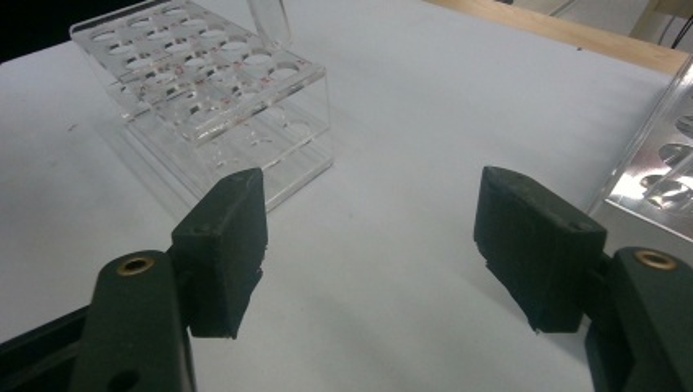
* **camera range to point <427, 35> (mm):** 351
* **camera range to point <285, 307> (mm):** 177
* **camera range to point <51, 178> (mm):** 239
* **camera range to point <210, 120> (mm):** 162
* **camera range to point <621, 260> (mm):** 65
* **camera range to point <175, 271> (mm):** 71
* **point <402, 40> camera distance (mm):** 346
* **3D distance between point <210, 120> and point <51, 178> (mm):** 160
